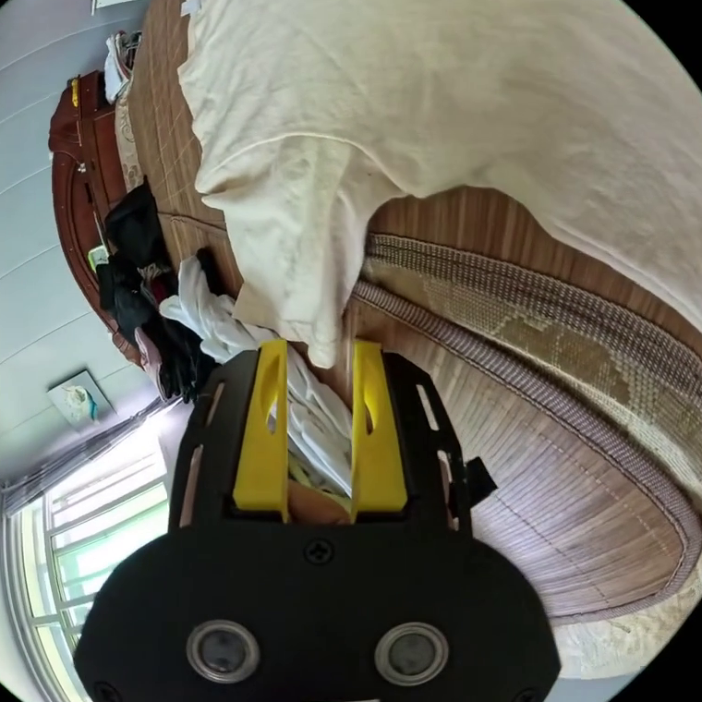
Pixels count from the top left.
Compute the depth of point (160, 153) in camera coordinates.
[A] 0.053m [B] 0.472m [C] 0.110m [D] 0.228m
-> B
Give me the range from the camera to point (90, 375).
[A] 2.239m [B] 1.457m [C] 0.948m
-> B
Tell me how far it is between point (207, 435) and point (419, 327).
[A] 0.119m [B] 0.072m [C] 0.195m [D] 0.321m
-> A
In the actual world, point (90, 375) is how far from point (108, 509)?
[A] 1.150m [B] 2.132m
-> A
